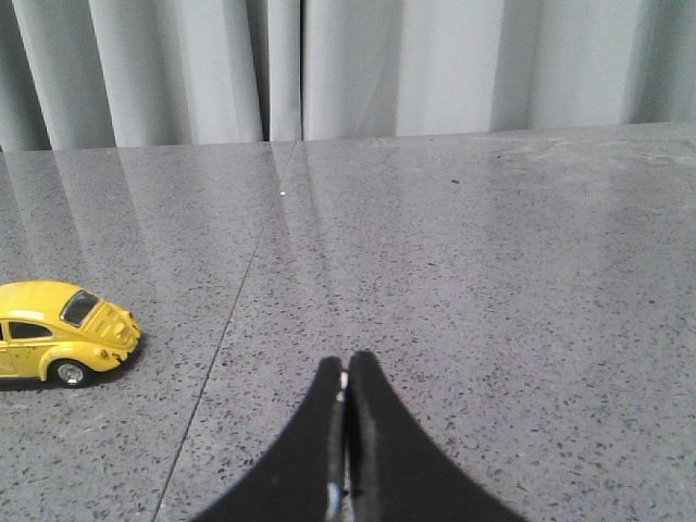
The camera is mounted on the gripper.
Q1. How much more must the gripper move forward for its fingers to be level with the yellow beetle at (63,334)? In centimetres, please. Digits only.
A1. 12.0

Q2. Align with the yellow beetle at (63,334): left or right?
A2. left

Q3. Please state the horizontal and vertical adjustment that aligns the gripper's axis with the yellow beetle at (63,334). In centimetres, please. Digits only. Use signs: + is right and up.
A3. [-13.3, -5.3]

